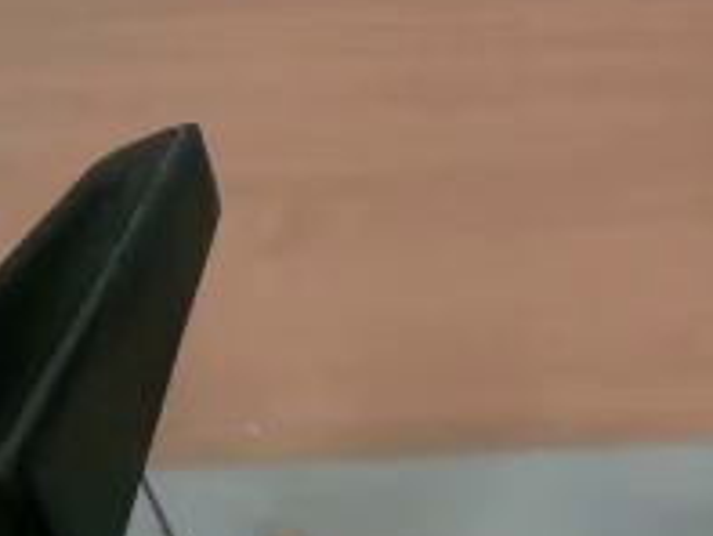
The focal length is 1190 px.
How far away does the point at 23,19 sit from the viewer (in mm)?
563

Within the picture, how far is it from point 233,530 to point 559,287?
14.5 cm

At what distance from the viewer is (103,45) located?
1.770 ft

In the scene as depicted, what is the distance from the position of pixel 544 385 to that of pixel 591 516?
0.07 meters

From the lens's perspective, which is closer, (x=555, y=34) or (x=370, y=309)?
(x=370, y=309)

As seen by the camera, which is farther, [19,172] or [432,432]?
[19,172]

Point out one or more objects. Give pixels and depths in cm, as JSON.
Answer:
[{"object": "table", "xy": [497, 16], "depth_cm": 51.7}]

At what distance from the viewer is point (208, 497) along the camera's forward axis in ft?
1.36

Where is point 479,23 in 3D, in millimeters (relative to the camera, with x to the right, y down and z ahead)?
(55, -108, 514)

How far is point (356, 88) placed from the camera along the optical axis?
491mm

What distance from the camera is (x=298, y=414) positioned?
1.222 feet

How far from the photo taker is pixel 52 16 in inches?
22.13

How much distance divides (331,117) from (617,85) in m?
0.12

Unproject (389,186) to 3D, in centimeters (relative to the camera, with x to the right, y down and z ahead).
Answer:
(1.4, -3.0, 44.3)

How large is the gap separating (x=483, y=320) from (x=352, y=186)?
0.09 meters

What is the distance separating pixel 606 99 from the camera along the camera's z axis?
0.46 metres

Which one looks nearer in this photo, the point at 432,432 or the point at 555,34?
the point at 432,432

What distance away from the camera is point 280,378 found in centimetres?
38.4
